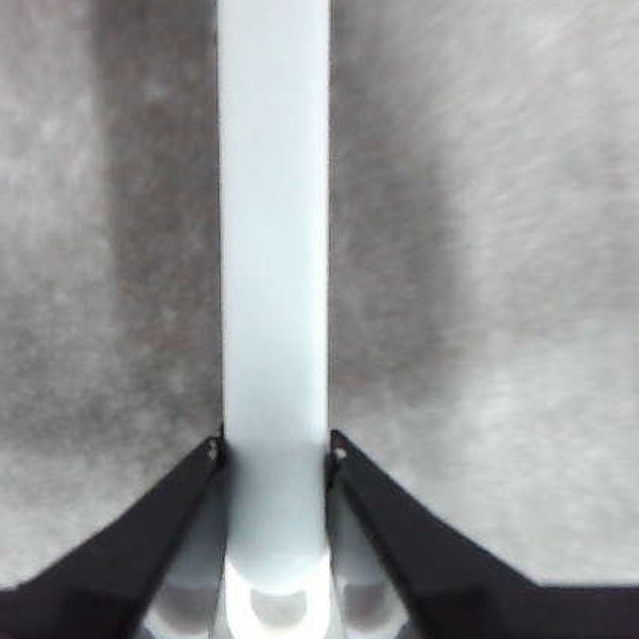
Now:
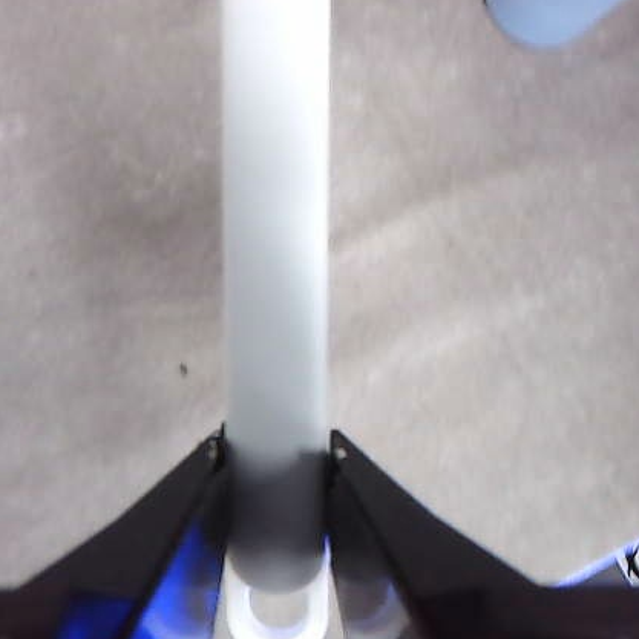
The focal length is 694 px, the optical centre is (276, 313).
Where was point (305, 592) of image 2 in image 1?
moved
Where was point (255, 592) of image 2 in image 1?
moved
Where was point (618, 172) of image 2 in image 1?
out of view
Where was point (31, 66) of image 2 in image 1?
out of view
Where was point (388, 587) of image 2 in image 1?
on the gripper
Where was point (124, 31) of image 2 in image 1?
out of view
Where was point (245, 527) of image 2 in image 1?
moved
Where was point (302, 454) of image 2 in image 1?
moved
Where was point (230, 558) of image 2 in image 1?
moved
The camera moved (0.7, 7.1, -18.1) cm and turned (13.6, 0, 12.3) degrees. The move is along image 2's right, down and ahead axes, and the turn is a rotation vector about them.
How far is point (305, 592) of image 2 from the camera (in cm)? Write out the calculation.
In image 1: it moved, so can't triangulate
Depth by eye ≈ 12.3 cm
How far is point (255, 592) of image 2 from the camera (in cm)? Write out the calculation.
In image 1: it moved, so can't triangulate
Depth by eye ≈ 12.4 cm
